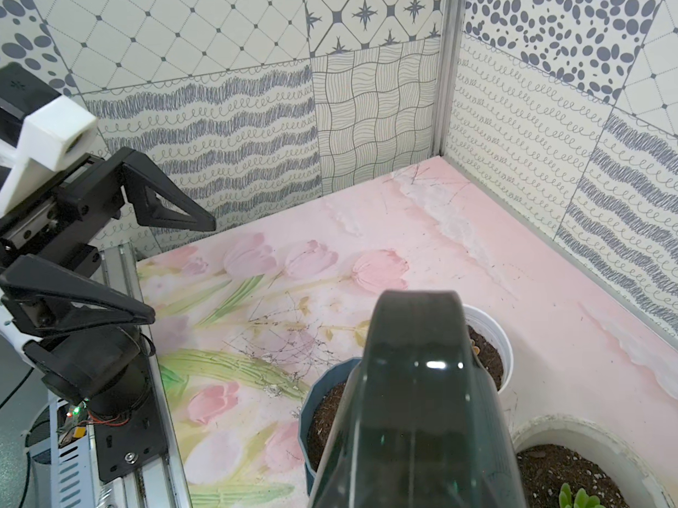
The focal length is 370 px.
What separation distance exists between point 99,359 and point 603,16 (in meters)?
0.800

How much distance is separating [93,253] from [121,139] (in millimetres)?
395

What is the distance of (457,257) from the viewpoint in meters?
0.692

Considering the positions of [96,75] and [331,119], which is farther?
[331,119]

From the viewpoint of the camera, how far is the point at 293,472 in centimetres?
47.2

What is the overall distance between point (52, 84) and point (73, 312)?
42.7cm

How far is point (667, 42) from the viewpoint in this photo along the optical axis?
443mm

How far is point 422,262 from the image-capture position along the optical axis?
69.0 cm

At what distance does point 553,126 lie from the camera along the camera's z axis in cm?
64.4

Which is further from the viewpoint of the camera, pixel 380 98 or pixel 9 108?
pixel 380 98

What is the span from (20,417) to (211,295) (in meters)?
0.265

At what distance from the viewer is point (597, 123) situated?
0.562 metres

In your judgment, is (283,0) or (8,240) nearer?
(8,240)

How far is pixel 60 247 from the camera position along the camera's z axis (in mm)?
317

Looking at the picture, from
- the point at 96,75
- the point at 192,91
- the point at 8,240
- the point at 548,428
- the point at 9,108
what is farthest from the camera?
the point at 192,91

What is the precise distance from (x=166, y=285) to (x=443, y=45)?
0.731 metres

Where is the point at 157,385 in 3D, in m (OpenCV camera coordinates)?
(-0.248, 0.175, 0.569)

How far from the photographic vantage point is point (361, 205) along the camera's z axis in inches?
32.18

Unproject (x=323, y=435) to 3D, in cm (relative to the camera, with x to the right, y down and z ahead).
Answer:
(-1.3, 18.3, 40.1)

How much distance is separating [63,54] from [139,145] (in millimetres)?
140

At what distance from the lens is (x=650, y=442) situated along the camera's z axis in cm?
43.4

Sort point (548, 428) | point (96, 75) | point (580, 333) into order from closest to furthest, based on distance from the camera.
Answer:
point (548, 428), point (580, 333), point (96, 75)

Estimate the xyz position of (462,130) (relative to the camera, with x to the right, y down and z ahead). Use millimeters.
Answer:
(311, -285, 882)
